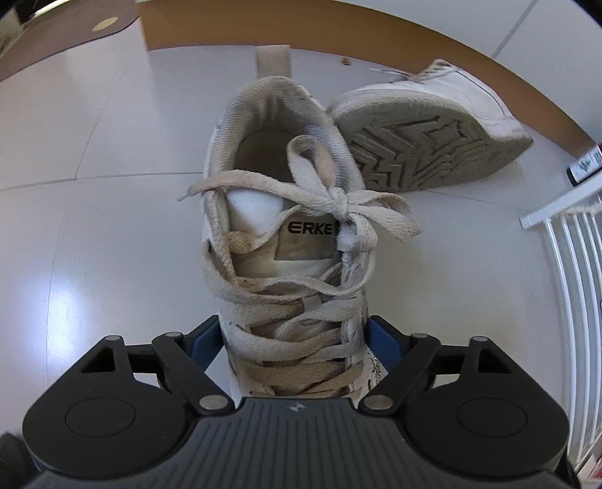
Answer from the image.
**Question:** Tell me which of the spot at [353, 122] and the pale floor near [93, 232] sits nearer to the lens.
**Answer:** spot at [353, 122]

**Question:** Estimate the true distance between the spot at [484, 238] and the pale floor near [93, 232]. I need it in cm. No need to be exact. Number only.
**Answer:** 38

**Question:** How far from the camera would you say the spot at [140, 50] is? I need it in cm. No need to be exact. Number only.
**Answer:** 27

**Question:** How far into the scene is the spot at [103, 333], counting from the camera? I need it in cm. No need to be exact. Number only.
**Answer:** 18

